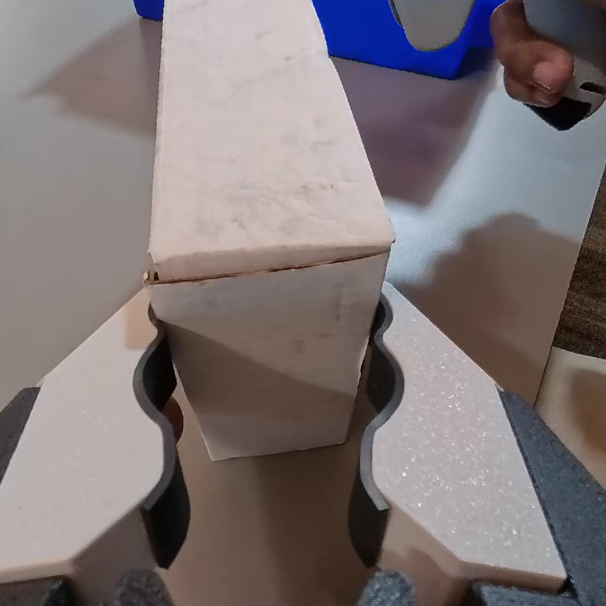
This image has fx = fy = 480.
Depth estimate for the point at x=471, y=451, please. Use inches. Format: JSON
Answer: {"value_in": 3.1}
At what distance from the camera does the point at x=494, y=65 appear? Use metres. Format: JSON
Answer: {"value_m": 0.365}
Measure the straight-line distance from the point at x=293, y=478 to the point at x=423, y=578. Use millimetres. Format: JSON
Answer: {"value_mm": 116}
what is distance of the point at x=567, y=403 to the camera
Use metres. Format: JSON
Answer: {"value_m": 0.289}
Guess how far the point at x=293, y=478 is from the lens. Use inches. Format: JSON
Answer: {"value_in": 7.0}
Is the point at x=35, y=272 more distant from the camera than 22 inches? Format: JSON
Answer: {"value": false}
